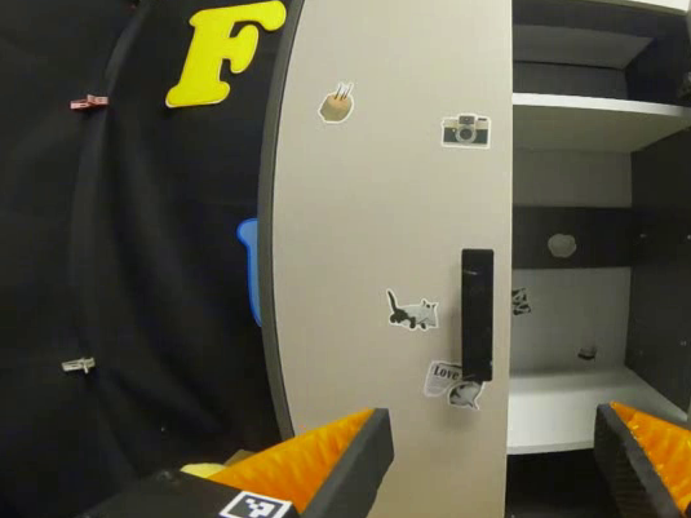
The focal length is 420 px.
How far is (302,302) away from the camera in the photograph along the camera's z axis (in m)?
0.443

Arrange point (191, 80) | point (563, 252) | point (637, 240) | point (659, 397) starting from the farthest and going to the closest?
1. point (191, 80)
2. point (563, 252)
3. point (637, 240)
4. point (659, 397)

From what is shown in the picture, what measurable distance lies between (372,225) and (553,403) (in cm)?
40.9

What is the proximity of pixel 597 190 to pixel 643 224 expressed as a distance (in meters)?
0.116

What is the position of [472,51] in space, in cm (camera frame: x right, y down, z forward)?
(11.6, -24.6, 37.3)

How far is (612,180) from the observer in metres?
0.607

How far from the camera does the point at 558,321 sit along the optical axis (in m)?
0.674

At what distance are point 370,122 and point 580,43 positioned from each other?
377 millimetres

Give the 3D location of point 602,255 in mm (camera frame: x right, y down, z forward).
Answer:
(442, -1, 632)

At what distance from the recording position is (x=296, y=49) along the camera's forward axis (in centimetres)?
42.2

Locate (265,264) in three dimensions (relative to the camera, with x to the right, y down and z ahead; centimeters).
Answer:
(-8.7, 0.7, 44.4)

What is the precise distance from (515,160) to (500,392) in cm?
44.9

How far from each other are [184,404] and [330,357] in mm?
704

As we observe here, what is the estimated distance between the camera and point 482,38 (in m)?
0.369

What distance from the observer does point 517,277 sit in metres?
0.681

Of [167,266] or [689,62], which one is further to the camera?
[167,266]

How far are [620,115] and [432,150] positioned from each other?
9.40 inches

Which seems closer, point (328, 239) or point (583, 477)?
point (328, 239)

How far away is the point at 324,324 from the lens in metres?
0.440

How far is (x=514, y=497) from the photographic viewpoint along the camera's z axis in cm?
56.6

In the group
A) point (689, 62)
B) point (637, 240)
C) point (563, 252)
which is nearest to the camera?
point (689, 62)

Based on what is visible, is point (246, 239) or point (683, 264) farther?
point (246, 239)

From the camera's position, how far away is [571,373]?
2.085 ft
